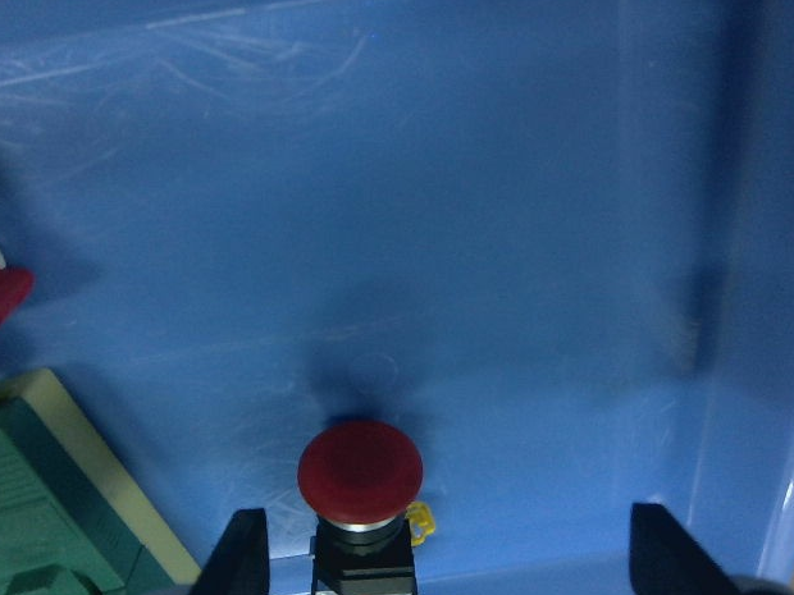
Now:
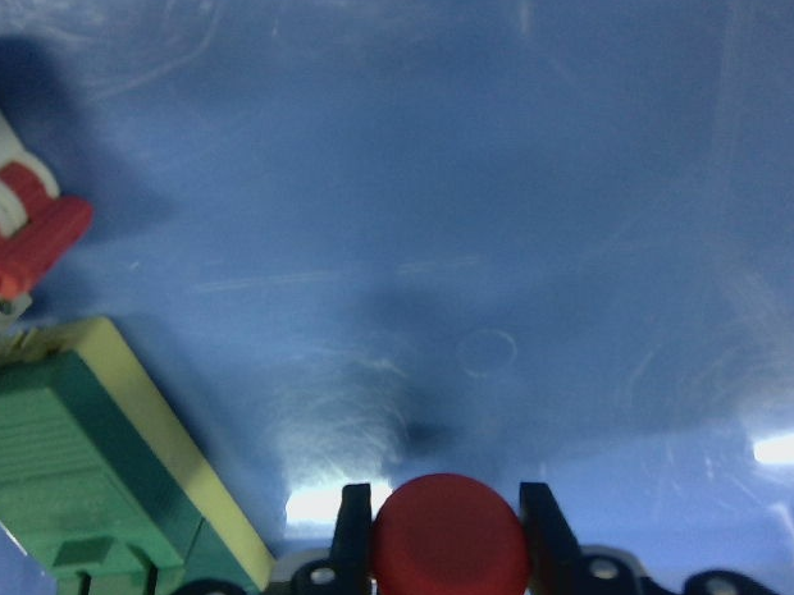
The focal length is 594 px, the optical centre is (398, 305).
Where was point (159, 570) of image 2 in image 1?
[103, 593]
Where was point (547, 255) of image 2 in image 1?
[409, 289]
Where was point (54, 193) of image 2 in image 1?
[1, 266]
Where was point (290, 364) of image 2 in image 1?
[210, 397]
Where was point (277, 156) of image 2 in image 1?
[185, 225]
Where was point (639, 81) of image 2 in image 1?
[453, 155]
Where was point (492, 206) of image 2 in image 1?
[360, 253]
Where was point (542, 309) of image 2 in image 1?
[413, 332]
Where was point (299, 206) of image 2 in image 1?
[206, 264]
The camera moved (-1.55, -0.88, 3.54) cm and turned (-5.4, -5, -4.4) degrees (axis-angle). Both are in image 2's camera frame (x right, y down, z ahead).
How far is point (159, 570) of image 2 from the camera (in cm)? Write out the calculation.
In image 1: (103, 593)
Lens distortion: small
With the camera's turn undone = (103, 593) rotated by (5.4, 5, 4.4) degrees = (157, 498)
Disparity in y = 498 − 570 = -72 px
Pixels from centre = 498 − 305 = 193 px
Depth = (focal length × move down − pixels from centre × move ahead) ÷ disparity = (594 × (-0.88) − 193 × 3.54) ÷ (-72) = (-522.72 − 683.22) ÷ (-72) = -1205.94 ÷ (-72) = 16.7 cm
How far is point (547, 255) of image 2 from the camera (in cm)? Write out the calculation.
In image 1: (409, 289)
Lens distortion: small
With the camera's turn undone = (409, 289) rotated by (5.4, 5, 4.4) degrees = (465, 235)
Disparity in x = 465 − 547 = -82 px
Pixels from centre = 465 − 398 = 67 px
Depth = (focal length × move right − pixels from centre × move ahead) ÷ disparity = (594 × (-1.55) − 67 × 3.54) ÷ (-82) = (-920.7 − 237.18) ÷ (-82) = -1157.88 ÷ (-82) = 14.1 cm
